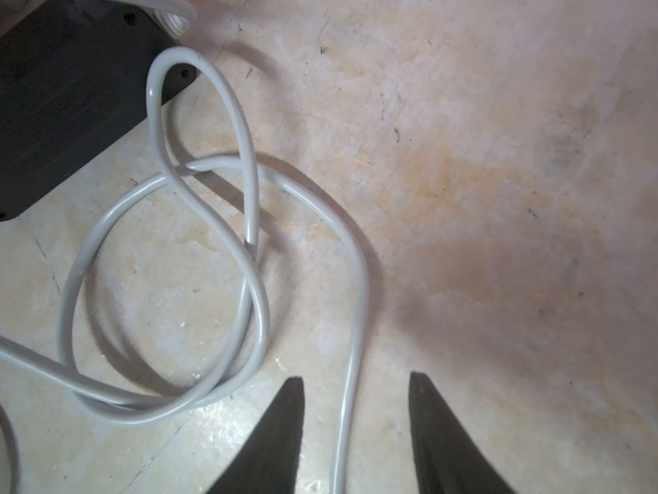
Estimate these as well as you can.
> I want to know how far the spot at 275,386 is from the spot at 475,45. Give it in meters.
0.211 meters
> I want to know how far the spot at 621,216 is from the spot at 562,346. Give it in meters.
0.068 meters
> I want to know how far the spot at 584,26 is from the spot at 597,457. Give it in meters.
0.206 meters
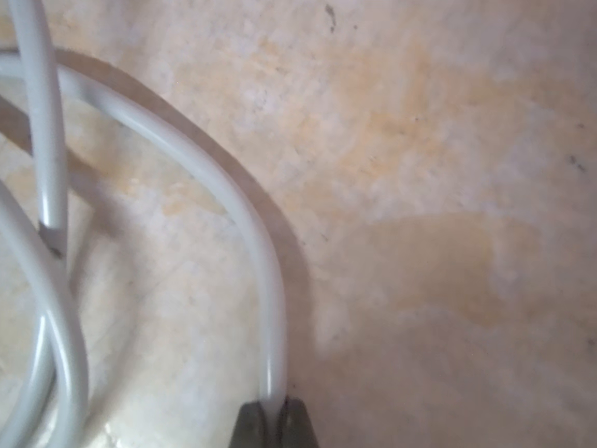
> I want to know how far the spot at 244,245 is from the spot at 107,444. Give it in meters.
0.068 meters
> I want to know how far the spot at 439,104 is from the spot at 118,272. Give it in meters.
0.106 meters
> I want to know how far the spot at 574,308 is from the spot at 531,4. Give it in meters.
0.083 meters
